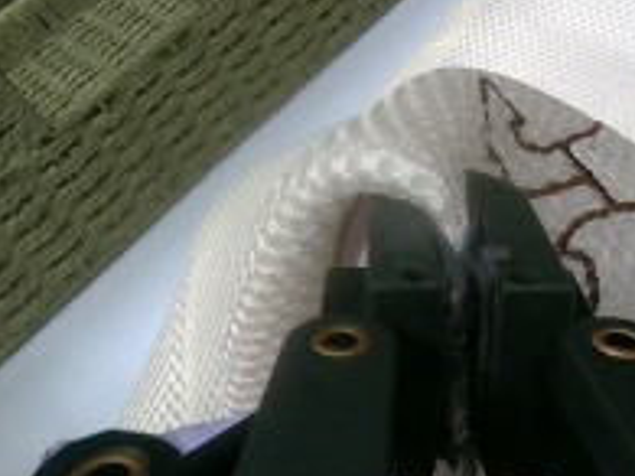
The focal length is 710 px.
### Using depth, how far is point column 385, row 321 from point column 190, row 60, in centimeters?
Approximately 26.1 cm.

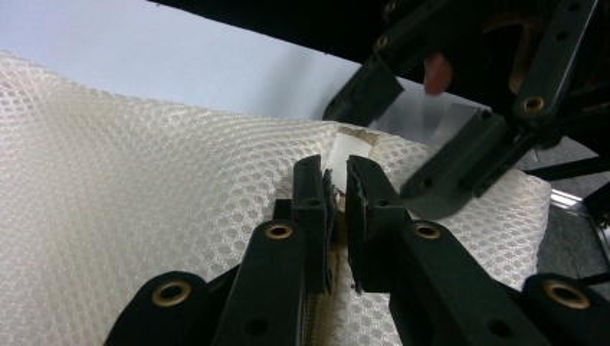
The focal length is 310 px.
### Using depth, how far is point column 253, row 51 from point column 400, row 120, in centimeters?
Approximately 10.8 cm.

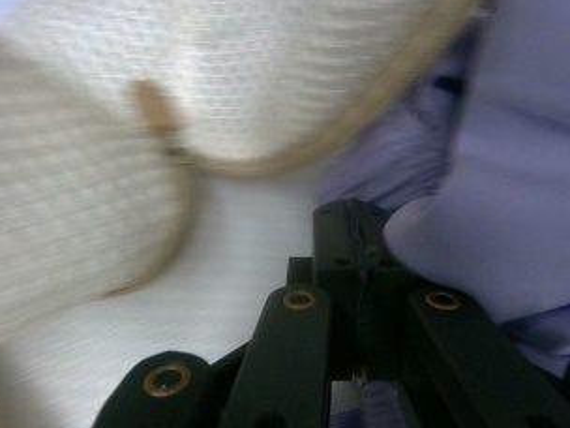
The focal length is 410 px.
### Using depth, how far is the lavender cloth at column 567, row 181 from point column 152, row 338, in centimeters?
Approximately 9.9 cm.

